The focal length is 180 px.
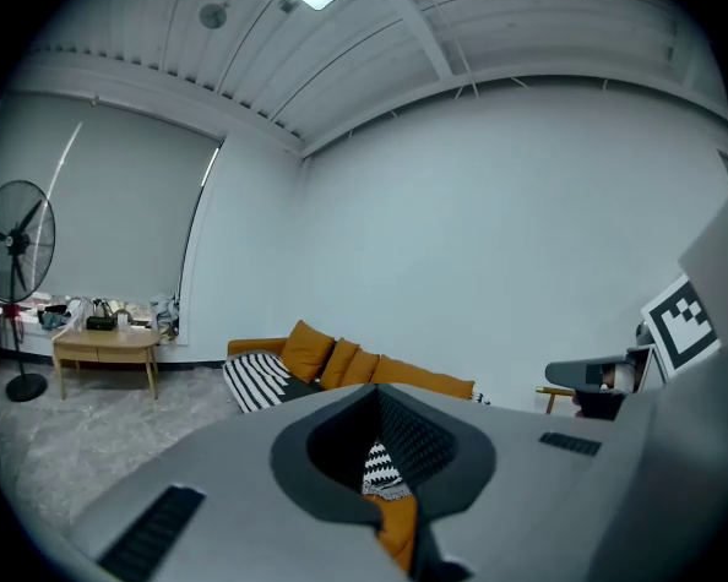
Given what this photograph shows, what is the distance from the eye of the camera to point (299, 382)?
1.123 metres

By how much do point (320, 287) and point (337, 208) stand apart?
70.6 centimetres

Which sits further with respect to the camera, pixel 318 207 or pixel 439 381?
pixel 318 207

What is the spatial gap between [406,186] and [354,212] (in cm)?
45.5

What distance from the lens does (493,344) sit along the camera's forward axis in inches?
29.59

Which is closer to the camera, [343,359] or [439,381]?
[439,381]

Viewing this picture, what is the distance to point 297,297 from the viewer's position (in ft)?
5.715

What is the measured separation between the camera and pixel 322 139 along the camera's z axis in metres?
1.723

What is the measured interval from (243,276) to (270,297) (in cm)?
37.6

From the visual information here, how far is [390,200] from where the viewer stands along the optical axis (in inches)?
48.57

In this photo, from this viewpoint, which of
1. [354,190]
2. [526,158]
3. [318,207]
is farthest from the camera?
[318,207]

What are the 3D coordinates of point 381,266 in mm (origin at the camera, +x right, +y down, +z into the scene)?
(115, -161, 1203)

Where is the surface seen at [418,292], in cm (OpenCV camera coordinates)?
(30.8, 0.7, 102.6)

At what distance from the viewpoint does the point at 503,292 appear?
755 mm

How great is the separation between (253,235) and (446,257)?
1.882 metres

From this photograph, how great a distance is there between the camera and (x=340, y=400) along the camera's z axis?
0.086 meters

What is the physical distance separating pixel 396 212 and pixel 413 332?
78.9 centimetres

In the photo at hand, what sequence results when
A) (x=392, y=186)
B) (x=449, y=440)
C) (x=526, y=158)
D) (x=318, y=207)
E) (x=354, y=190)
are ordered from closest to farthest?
1. (x=449, y=440)
2. (x=526, y=158)
3. (x=392, y=186)
4. (x=354, y=190)
5. (x=318, y=207)

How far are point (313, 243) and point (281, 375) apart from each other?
1.163 metres

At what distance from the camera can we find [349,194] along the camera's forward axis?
4.930 feet

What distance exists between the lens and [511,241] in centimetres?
74.7

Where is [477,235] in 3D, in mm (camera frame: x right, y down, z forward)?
(589, -293, 858)

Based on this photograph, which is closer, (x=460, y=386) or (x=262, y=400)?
(x=460, y=386)
